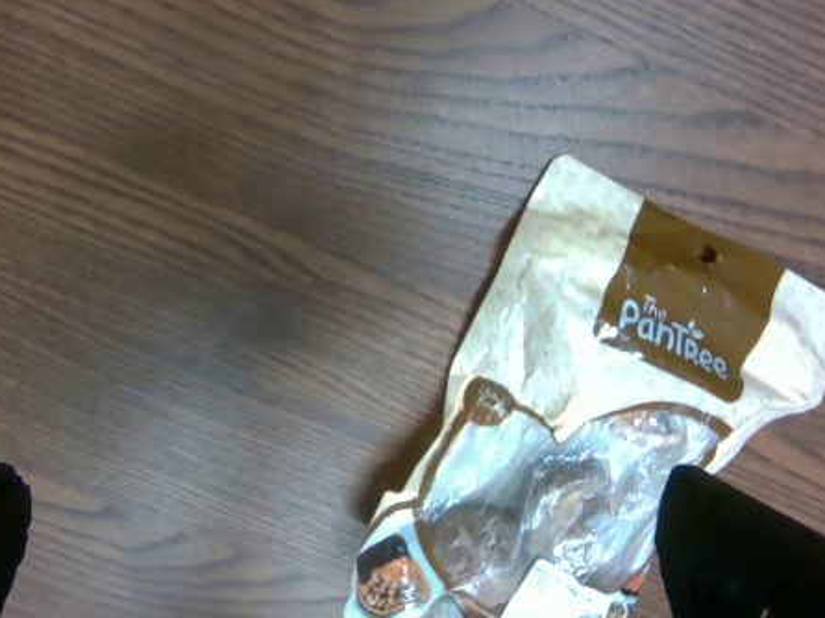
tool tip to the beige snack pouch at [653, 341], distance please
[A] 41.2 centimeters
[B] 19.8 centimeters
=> B
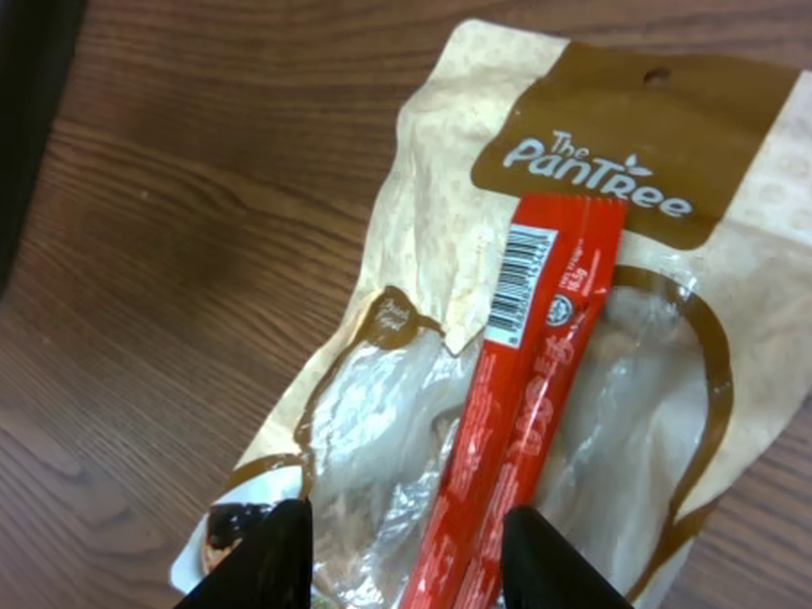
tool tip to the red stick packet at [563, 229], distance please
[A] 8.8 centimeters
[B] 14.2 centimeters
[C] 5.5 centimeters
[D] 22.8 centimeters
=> A
